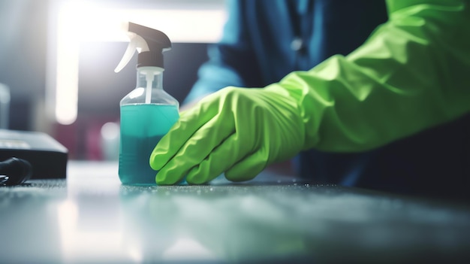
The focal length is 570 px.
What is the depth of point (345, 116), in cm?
73.6
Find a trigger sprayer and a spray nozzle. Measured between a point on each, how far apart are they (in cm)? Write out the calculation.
Trigger sprayer: pixel (144, 105), depth: about 63.5 cm
Spray nozzle: pixel (144, 46), depth: about 63.5 cm
Offset in the image plane: about 6.7 cm
Depth offset = 63.5 - 63.5 = 0.0 cm
Distance = sqrt(offset in the image plane^2 + depth offset^2) = sqrt(6.7^2 + 0.0^2) = 6.7 cm
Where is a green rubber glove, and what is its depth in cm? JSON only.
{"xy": [230, 136], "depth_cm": 65.3}
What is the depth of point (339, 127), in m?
0.736
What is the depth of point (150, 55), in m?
0.635
